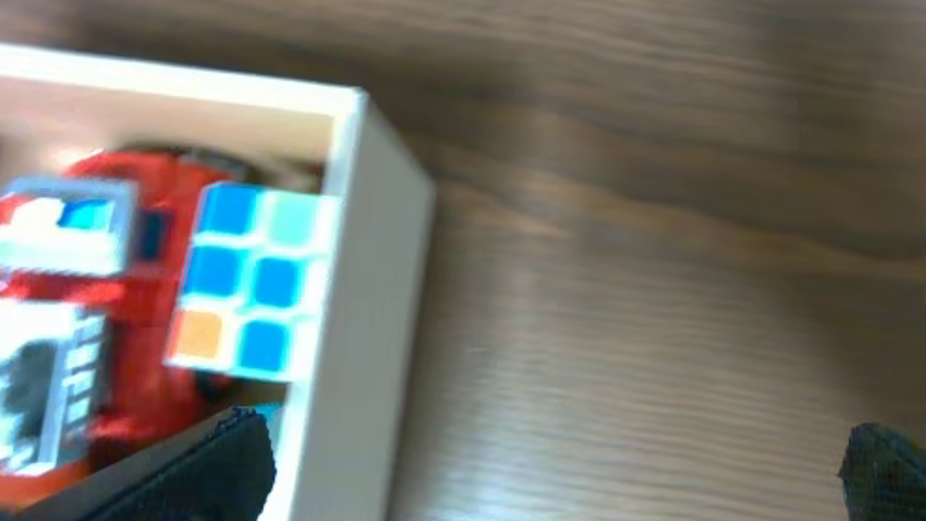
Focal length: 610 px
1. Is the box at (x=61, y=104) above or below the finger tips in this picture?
In the picture, the box at (x=61, y=104) is above the finger tips.
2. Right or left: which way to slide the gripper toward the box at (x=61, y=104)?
The box at (x=61, y=104)? left.
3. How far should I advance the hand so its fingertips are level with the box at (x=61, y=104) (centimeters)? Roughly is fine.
The box at (x=61, y=104) is 11 centimeters ahead.
